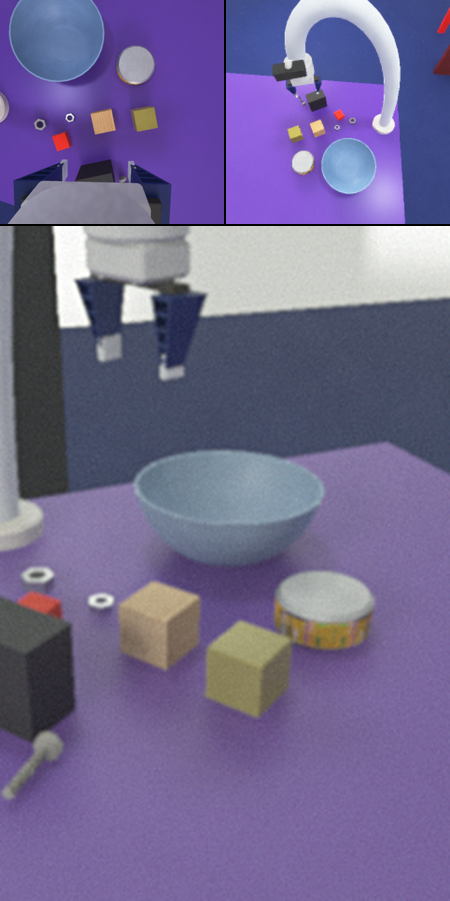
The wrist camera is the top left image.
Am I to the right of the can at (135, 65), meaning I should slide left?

no

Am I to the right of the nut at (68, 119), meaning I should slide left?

yes

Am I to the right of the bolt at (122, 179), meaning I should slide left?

no

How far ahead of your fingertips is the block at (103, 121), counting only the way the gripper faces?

approx. 7.6 in

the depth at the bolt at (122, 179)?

approx. 15.4 in

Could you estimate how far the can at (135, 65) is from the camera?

approx. 13.8 in

